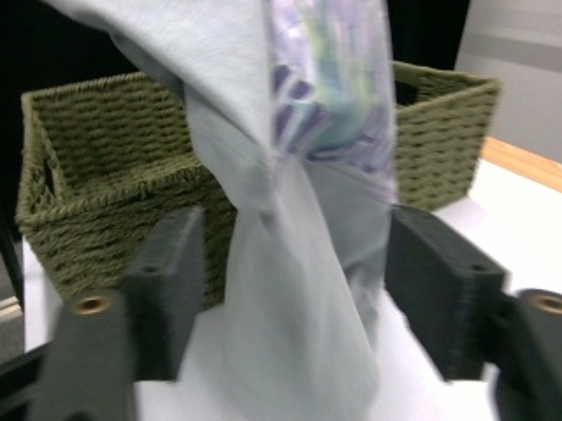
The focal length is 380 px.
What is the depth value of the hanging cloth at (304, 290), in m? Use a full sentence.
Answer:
From the lens, the hanging cloth at (304, 290) is about 0.145 m away.
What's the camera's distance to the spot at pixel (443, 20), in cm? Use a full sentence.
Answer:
The depth of the spot at pixel (443, 20) is 133.5 cm.
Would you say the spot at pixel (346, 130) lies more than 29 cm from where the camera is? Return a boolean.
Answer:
false
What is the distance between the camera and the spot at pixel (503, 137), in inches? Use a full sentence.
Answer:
The spot at pixel (503, 137) has a depth from the camera of 59.8 in.
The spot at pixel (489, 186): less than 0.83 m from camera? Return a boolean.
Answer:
true
